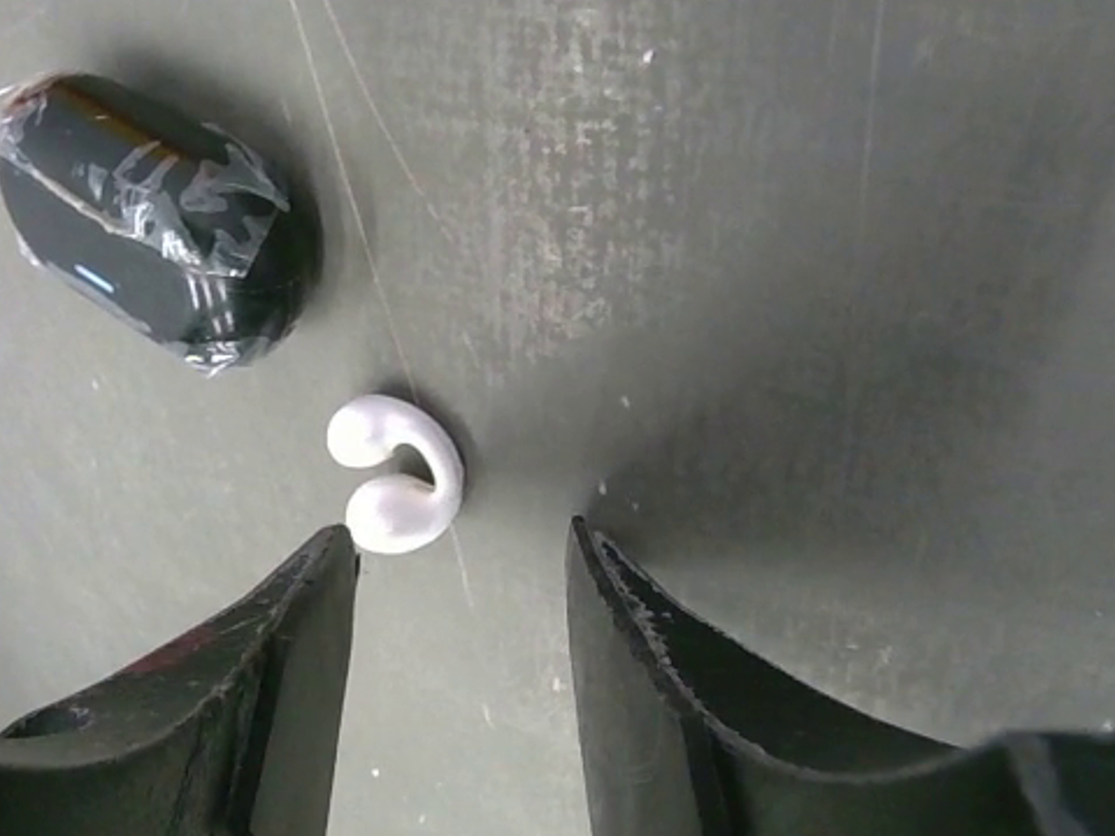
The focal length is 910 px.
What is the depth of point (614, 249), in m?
0.12
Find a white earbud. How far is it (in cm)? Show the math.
Location: (396, 514)
Endpoints: (381, 397), (417, 548)
Size in the image = sqrt((417 - 381)^2 + (548 - 397)^2) = 155 px
Real size: about 2.7 cm
Distance = focal length * real size / size in the image = 910 * 2.7 / 155 = 15.9 cm
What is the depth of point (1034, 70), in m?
0.09
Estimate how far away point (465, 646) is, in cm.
18.3
